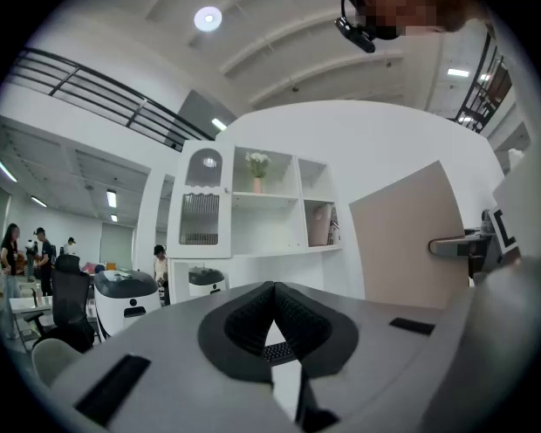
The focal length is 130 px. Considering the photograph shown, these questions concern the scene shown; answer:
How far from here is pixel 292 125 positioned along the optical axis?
4.729 feet

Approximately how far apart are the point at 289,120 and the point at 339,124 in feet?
2.249

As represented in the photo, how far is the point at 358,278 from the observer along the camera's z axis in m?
0.713

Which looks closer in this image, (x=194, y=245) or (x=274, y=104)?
(x=194, y=245)

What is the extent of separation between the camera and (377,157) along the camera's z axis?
832 mm

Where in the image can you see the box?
(401,240)

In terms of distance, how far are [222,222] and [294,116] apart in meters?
1.695

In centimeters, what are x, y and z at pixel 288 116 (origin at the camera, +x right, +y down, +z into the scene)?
(24.1, -136.5, 153.9)

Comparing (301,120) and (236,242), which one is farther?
(301,120)

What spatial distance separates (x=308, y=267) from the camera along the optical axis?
1.020 meters

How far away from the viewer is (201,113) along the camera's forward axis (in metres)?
2.554

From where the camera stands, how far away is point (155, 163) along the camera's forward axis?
1442 mm

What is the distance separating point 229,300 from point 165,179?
2.333 metres

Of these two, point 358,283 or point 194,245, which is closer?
point 194,245

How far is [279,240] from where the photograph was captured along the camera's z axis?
0.912m

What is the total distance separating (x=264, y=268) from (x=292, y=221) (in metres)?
0.638

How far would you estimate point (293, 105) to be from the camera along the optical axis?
1.582 m

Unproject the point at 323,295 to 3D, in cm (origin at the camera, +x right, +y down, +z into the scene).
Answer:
(3.7, 5.5, 8.0)
